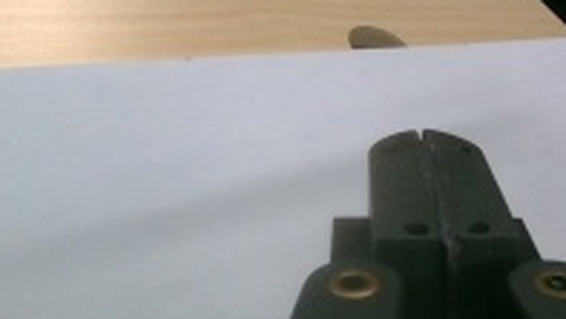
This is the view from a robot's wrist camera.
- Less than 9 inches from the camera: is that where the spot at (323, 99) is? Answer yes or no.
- No.
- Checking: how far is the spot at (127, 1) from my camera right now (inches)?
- It's 13.2 inches away.
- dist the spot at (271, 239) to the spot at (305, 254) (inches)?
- About 0.6 inches, straight-line.
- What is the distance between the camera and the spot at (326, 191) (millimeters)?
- Estimated at 262 millimeters.
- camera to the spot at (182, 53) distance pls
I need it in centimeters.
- Somewhere near 32.6 centimeters.
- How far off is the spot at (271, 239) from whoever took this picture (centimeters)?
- The camera is 23.5 centimeters from the spot at (271, 239).
